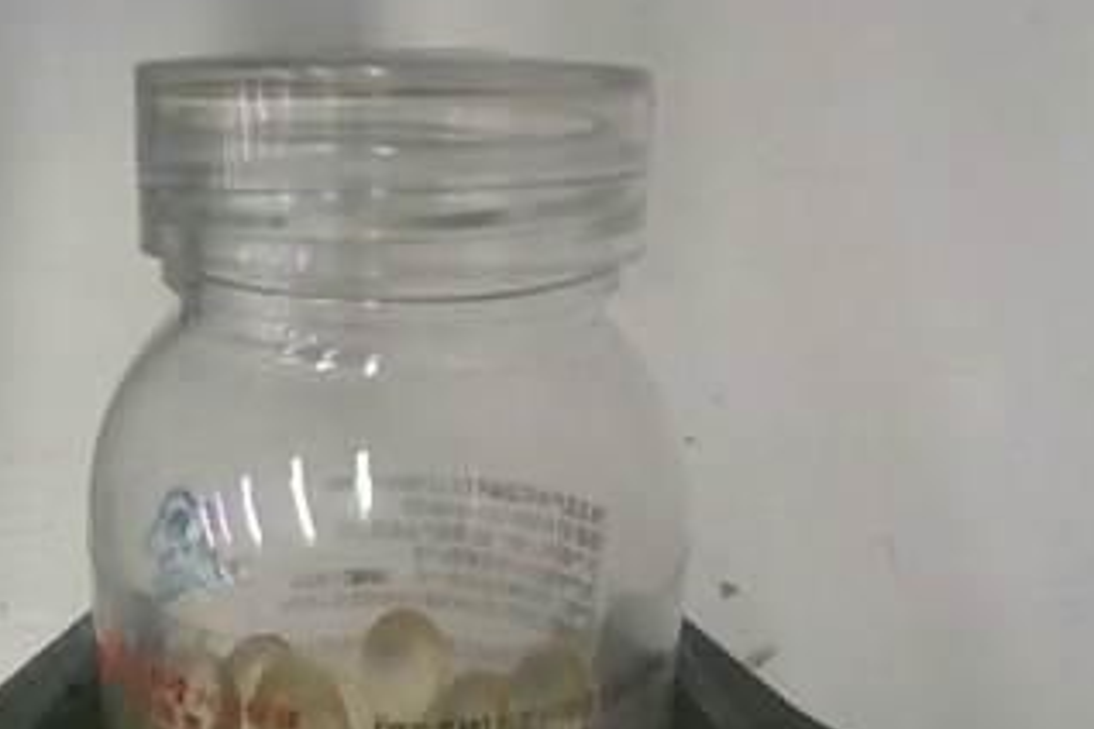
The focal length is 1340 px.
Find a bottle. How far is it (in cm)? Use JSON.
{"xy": [393, 531], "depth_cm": 9.5}
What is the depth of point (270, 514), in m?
0.096
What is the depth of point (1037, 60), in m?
0.326
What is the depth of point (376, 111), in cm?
8.6
